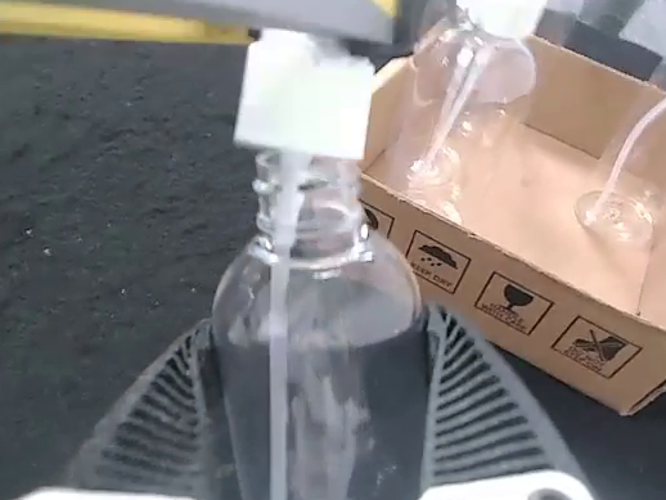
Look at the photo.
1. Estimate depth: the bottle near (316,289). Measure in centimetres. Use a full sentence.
Along the camera's viewing axis, the bottle near (316,289) is 10.1cm out.
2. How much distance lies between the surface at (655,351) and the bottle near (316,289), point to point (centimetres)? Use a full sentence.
Between the surface at (655,351) and the bottle near (316,289), the distance is 14.4cm.
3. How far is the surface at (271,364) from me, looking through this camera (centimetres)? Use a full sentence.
Looking through the camera, the surface at (271,364) is about 10.6cm away.
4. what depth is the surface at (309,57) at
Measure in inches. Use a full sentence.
Seen from the camera, the surface at (309,57) lies at a depth of 3.3in.
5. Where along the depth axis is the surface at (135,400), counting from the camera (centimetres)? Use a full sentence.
The surface at (135,400) sits 9.9cm from the camera.
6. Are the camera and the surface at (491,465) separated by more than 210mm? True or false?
false
